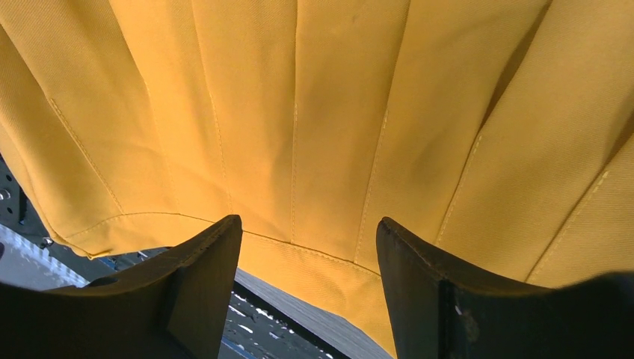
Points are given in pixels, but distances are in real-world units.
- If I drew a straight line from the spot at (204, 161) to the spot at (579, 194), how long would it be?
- 7.2 inches
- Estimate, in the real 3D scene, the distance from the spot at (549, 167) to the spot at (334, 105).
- 3.7 inches
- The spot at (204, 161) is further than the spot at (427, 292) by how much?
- 4.2 inches
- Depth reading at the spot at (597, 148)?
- 4.7 inches
